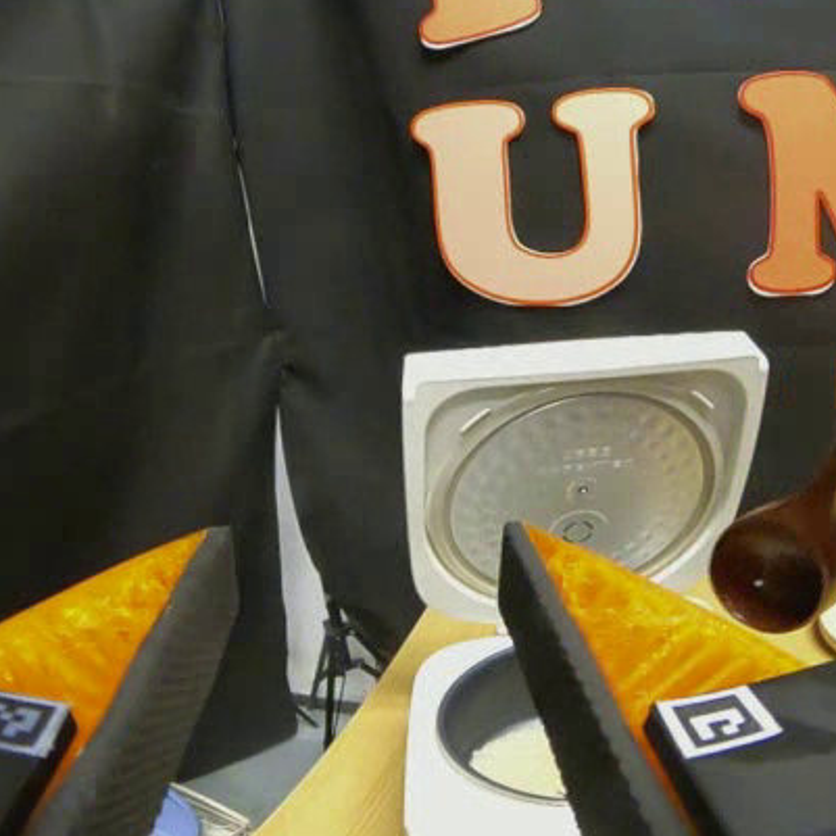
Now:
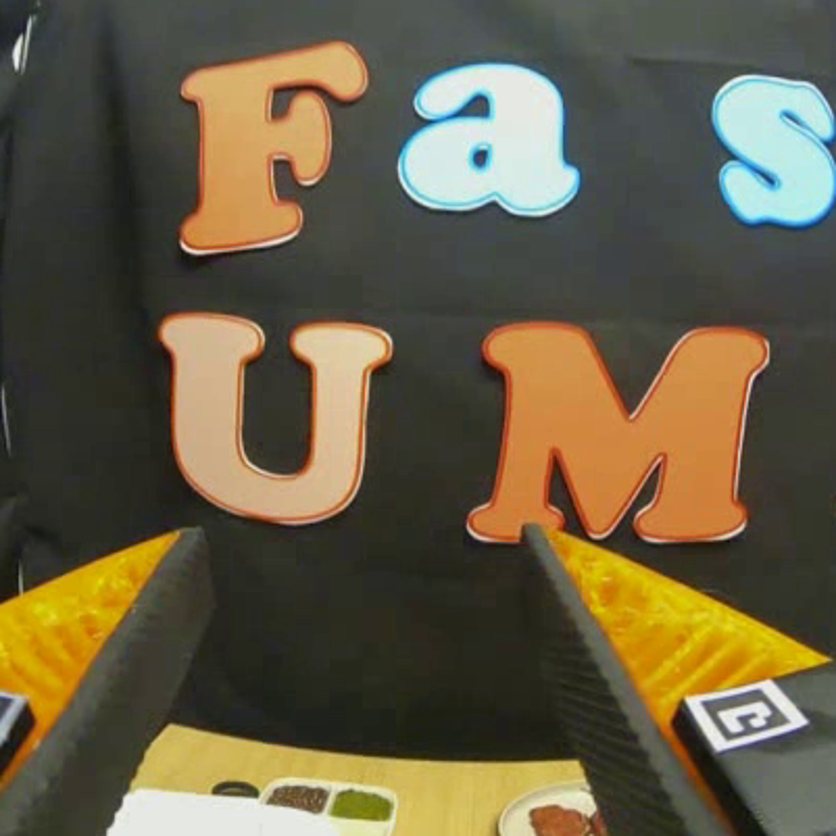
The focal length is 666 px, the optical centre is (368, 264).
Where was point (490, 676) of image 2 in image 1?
[784, 451]
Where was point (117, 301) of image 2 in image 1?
[356, 116]
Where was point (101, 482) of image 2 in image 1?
[357, 306]
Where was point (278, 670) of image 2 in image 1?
hidden
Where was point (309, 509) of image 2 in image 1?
[589, 284]
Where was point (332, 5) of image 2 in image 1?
out of view
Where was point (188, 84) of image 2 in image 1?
out of view
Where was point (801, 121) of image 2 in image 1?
out of view
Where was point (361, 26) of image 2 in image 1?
out of view
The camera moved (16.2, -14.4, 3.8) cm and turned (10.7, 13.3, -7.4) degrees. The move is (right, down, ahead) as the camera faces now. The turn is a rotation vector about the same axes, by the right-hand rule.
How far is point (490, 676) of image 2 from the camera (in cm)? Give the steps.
In image 1: (784, 451)
Lens distortion: too large to triangulate
Depth by eye ~ 71.3 cm
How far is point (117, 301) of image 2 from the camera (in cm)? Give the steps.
In image 1: (356, 116)
Lens distortion: too large to triangulate
Depth by eye ~ 93.6 cm
